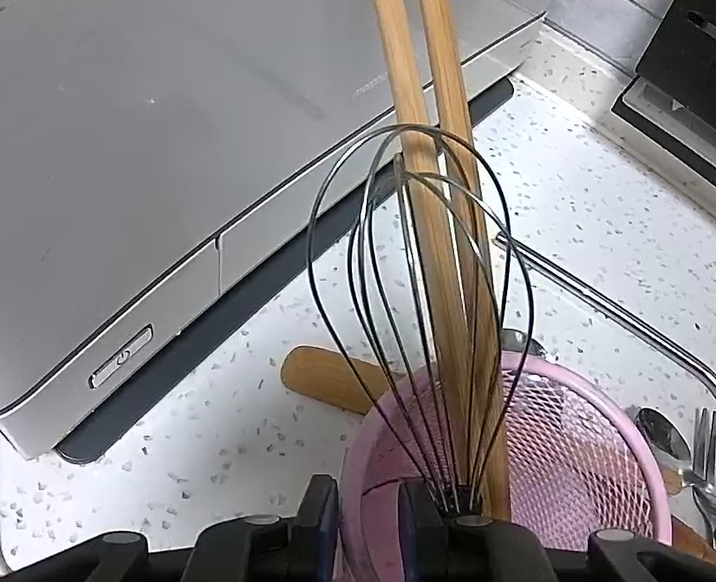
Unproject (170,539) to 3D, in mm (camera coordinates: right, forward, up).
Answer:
(-69, 215, -89)

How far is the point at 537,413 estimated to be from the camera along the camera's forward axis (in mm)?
174

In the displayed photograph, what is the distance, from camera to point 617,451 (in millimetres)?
165

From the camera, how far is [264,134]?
0.20 m

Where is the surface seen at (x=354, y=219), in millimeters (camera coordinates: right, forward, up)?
(-2, 313, 34)

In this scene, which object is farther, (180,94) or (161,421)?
(161,421)

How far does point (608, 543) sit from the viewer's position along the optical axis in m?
0.09

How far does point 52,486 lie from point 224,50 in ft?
0.55

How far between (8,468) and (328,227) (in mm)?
178

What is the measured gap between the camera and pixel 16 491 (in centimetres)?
21.2

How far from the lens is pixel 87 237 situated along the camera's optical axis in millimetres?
156

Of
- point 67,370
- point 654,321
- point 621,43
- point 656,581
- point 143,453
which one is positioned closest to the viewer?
point 656,581

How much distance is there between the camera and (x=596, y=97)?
1.279ft

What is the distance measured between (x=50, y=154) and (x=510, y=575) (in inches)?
4.74

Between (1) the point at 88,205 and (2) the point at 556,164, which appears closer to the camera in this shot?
(1) the point at 88,205

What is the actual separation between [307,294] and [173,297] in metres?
0.08

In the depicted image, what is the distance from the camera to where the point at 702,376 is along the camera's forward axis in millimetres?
301

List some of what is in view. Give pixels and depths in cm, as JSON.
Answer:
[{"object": "pink basket", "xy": [582, 447], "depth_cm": 17.1}]
